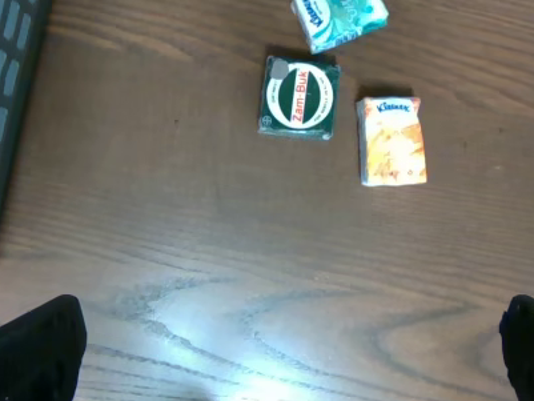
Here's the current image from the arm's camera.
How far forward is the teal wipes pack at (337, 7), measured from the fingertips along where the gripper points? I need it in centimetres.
The teal wipes pack at (337, 7) is 30.8 cm ahead.
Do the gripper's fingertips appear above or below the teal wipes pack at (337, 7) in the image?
The gripper's fingertips appear below the teal wipes pack at (337, 7) in the image.
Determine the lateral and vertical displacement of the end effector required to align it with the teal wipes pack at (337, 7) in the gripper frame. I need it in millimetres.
To line the gripper up with the teal wipes pack at (337, 7) in its own frame, it should move 39 mm to the right and 35 mm up.
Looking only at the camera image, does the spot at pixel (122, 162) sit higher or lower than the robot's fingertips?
In the camera image, the spot at pixel (122, 162) appears higher than the robot's fingertips.
